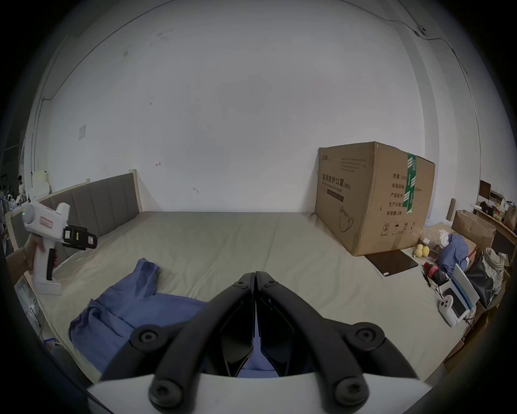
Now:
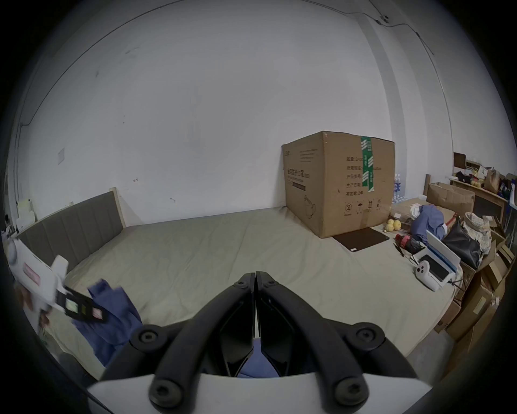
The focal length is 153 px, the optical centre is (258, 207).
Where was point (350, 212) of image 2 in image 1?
[386, 232]
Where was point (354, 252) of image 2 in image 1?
[386, 277]
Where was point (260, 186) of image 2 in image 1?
[291, 188]
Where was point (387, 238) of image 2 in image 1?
[416, 264]
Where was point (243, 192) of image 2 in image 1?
[272, 192]
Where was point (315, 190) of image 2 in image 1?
[356, 204]
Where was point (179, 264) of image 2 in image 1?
[198, 265]
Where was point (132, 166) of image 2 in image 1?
[156, 149]
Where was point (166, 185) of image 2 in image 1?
[190, 174]
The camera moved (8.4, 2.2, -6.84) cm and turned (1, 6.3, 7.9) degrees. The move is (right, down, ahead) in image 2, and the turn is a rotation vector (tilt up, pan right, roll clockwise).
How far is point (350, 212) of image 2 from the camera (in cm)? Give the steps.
Match in image 1: (386, 232)
Lens distortion: too large to triangulate
Depth ≈ 67.2 cm
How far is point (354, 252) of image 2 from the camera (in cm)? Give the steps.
Match in image 1: (386, 277)
Lens distortion: too large to triangulate
Depth ≈ 53.8 cm
